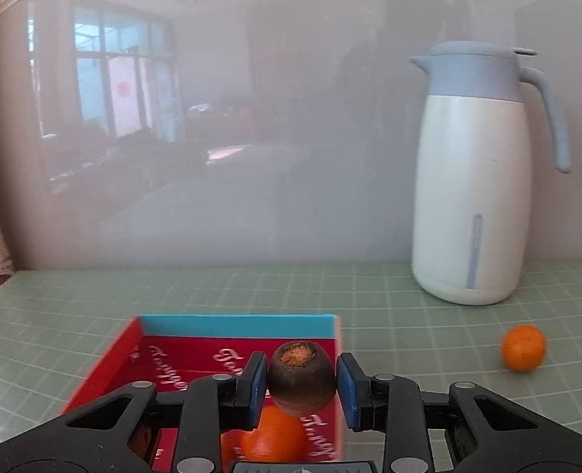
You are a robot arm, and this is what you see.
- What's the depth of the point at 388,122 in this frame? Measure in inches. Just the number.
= 16.7
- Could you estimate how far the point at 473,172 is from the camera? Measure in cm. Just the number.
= 30.5
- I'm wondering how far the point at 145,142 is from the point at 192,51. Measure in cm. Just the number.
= 14.7
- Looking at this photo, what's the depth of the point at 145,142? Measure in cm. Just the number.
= 48.8
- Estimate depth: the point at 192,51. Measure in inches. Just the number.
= 17.1
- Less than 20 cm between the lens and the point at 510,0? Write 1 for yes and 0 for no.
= 0
